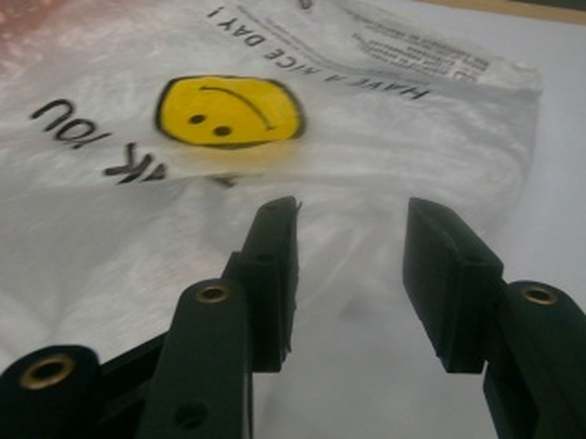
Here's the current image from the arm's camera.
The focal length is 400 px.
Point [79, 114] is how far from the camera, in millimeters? Looks like 306 millimeters.
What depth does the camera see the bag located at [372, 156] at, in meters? It's 0.238 meters away.
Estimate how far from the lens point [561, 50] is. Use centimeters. Maybe 31.5 centimeters.
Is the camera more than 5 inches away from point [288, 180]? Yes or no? yes
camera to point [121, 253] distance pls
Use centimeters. That's 21.1 centimeters.
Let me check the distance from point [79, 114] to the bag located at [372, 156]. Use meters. ~0.221 meters
